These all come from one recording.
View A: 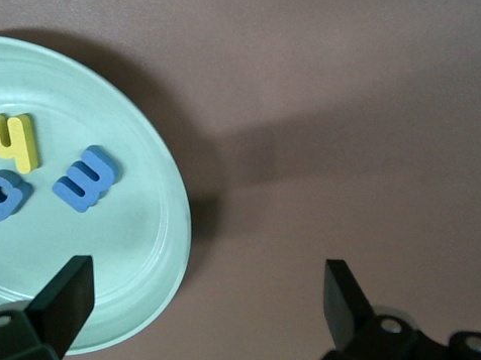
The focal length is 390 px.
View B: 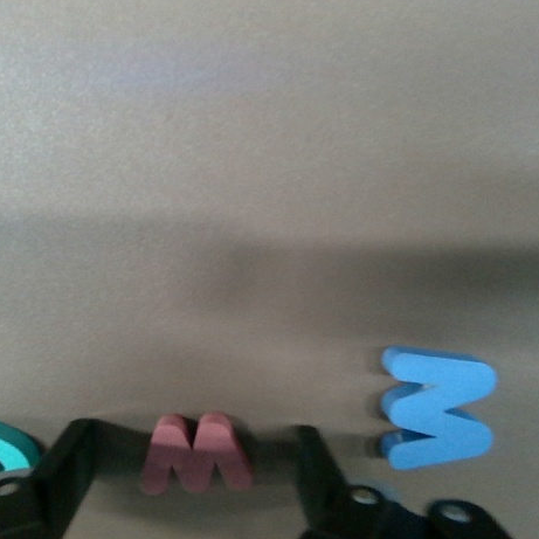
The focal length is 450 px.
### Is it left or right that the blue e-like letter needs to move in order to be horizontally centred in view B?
left

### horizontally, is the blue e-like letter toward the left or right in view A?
left

